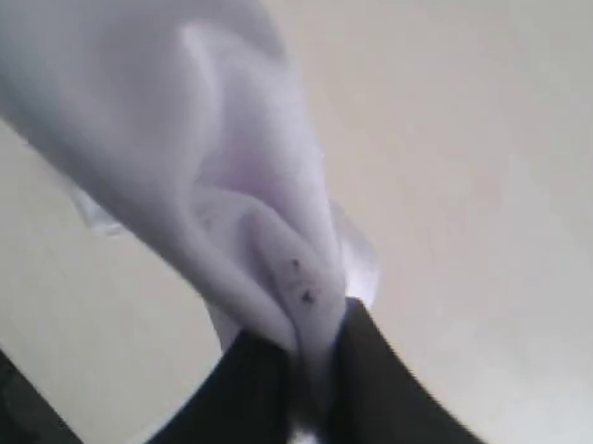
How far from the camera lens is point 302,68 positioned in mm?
292

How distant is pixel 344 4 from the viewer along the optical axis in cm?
29.1

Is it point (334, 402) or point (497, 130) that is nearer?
point (334, 402)

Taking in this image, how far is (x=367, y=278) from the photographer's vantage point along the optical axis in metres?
0.313

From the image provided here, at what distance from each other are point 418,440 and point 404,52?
0.253 meters

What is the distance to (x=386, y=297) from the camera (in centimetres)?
32.2

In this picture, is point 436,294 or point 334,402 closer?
point 334,402

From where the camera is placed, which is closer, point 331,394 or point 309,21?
point 331,394

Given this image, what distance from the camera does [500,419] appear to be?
1.151 ft

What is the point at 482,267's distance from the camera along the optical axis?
32.8 cm

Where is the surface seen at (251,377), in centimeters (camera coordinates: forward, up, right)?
(8.9, -2.1, -0.6)

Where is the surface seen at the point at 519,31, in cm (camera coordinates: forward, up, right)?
(30.8, 9.5, 11.1)

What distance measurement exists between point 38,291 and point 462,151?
0.212 metres

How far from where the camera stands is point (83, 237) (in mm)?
291

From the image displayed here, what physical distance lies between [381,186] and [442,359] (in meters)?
0.099

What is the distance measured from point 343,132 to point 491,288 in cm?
11.5

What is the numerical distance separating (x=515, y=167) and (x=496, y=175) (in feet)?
0.036

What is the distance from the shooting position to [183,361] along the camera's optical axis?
31.2 cm

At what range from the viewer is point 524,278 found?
33.4cm

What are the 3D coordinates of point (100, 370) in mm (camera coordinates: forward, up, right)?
(306, -70, -92)
